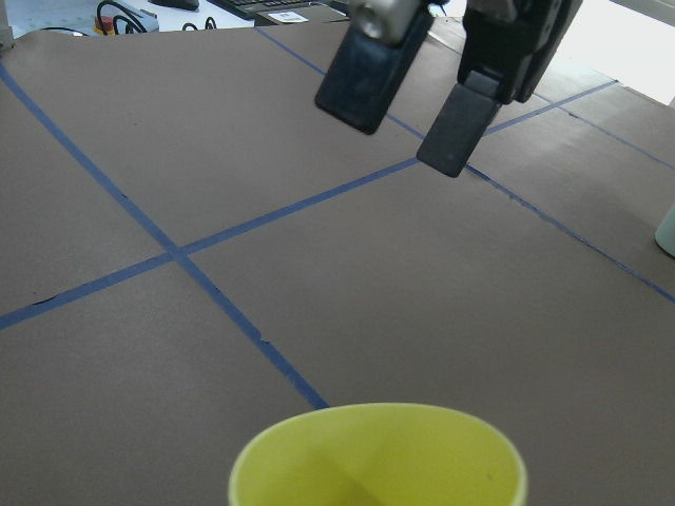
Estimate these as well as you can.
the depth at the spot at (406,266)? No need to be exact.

Roughly 45cm

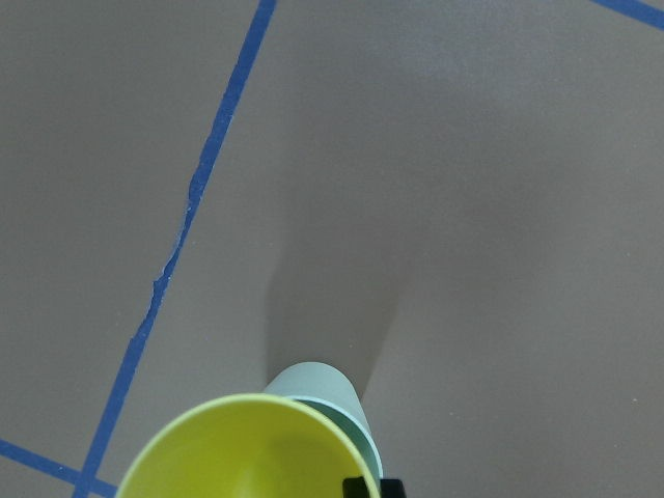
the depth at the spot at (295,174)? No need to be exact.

Roughly 29cm

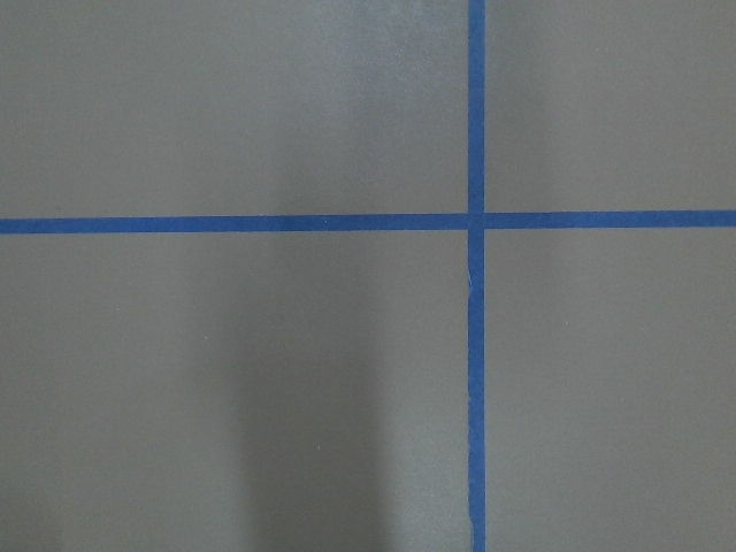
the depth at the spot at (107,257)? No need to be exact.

Roughly 34cm

